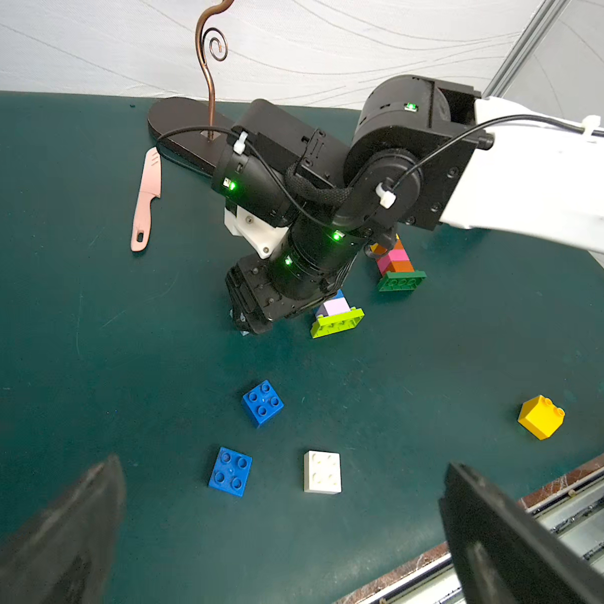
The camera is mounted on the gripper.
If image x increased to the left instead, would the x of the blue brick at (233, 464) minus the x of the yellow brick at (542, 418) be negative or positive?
positive
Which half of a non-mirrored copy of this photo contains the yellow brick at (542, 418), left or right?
right
